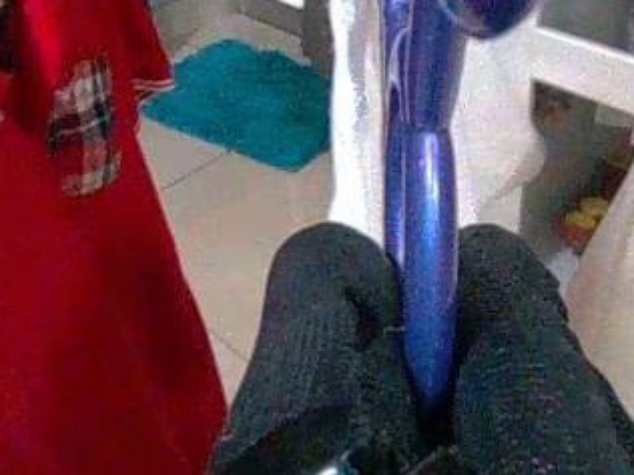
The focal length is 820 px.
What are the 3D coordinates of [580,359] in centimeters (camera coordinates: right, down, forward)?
(2.3, 1.1, 7.1)

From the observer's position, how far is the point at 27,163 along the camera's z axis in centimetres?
45.0

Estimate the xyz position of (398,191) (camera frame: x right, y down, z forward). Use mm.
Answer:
(8, -5, 81)

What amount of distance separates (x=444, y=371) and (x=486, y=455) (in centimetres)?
1.4

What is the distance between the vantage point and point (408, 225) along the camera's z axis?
0.079 m

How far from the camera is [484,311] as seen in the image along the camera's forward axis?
0.077 metres

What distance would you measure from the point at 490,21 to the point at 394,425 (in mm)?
34

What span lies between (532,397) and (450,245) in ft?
0.060

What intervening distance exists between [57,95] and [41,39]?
3.3 cm

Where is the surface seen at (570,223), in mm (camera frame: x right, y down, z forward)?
(346, -19, 1073)

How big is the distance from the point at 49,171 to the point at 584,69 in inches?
21.96

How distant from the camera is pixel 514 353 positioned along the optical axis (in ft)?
0.230

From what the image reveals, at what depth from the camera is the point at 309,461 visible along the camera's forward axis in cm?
6.1

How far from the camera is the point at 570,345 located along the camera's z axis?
0.072 meters

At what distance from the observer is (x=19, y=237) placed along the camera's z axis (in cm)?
44.5

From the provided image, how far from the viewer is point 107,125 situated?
524 millimetres

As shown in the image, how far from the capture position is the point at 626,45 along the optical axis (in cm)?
92.2

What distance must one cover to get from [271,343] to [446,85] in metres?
0.029
